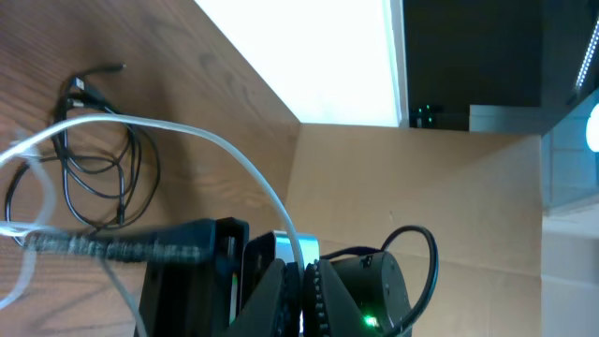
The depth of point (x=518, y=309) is 81.4 cm.
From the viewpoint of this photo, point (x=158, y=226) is 55.7 cm away.
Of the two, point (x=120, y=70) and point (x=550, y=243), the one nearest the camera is point (x=120, y=70).
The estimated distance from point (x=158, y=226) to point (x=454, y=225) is 80.6 cm.
